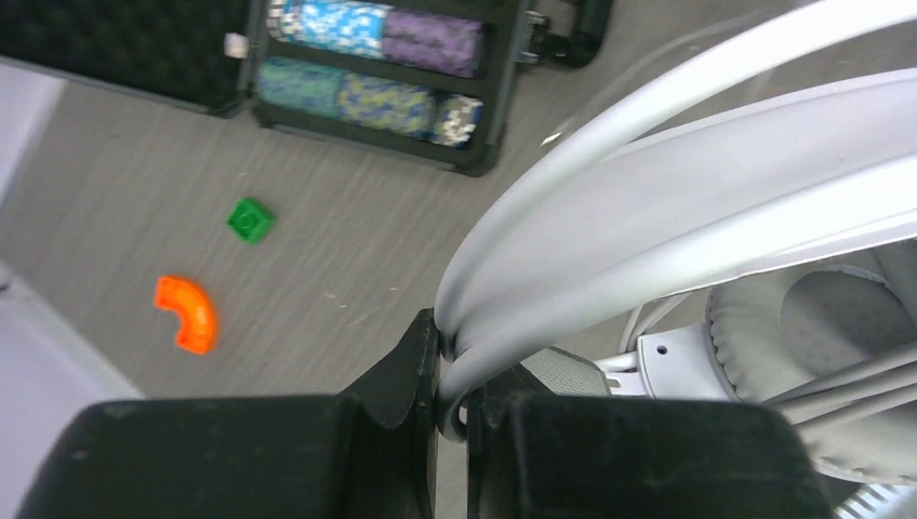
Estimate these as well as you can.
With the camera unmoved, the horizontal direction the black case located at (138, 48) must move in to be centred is right.
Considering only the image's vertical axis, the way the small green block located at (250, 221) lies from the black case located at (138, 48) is down.
